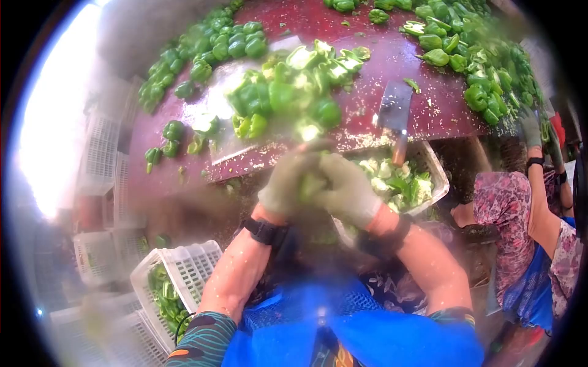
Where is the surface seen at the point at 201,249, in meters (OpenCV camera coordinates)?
(-0.345, 0.188, 0.577)

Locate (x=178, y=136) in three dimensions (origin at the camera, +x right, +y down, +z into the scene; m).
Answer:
(-0.456, -0.226, 0.577)

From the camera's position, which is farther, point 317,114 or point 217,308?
point 317,114

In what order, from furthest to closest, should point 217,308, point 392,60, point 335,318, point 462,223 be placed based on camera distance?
point 462,223 → point 392,60 → point 217,308 → point 335,318

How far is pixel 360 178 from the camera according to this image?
0.814ft

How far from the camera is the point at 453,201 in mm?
590

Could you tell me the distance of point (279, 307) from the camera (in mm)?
251

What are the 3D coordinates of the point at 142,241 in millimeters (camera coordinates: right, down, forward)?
(-1084, 310, 931)

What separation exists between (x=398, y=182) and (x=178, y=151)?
30.13 inches

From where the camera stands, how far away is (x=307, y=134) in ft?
1.509

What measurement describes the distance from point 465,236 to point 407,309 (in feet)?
2.029

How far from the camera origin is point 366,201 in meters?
0.249

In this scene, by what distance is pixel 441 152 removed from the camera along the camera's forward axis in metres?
0.629

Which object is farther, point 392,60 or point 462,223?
point 462,223

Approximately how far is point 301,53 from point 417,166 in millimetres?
498

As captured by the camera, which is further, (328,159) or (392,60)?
(392,60)

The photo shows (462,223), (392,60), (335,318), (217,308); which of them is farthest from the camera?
(462,223)

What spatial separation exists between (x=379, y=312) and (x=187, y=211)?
105.6 centimetres

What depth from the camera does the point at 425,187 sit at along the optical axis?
427 millimetres

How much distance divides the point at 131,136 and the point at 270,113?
94.9 cm

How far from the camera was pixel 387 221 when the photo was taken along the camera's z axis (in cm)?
24.5

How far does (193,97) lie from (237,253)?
668 mm

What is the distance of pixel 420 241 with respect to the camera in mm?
224
